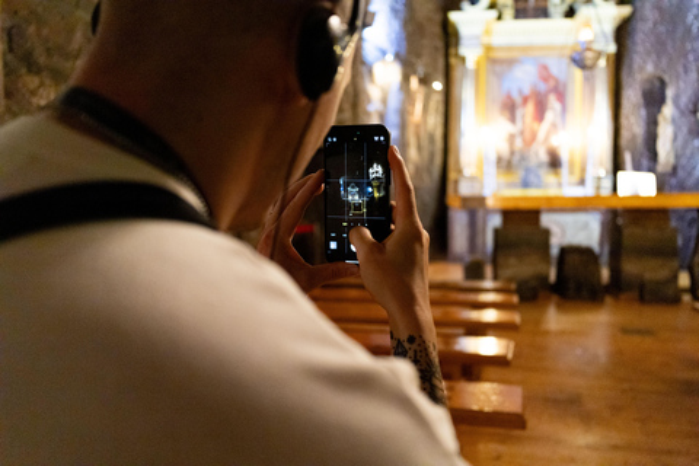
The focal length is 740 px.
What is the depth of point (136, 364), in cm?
42.8
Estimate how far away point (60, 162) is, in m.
0.464
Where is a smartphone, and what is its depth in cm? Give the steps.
Pixel: (356, 187)
Opposite edges: (348, 261), (361, 125)
Size in the image = sqrt((361 - 348)^2 + (261 - 125)^2) = 137 px
Physical size ≈ 15.4 cm
Depth = focal length * physical size / size in the image = 740 * 15.4 / 137 = 83.2 cm
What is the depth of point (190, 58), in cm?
49.7
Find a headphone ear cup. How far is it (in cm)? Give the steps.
Pixel: (316, 54)
Opposite edges: (315, 99), (319, 8)
Size in the image = sqrt((319 - 315)^2 + (99 - 8)^2) = 91 px
Physical size ≈ 6.7 cm
Depth = focal length * physical size / size in the image = 740 * 6.7 / 91 = 54.5 cm
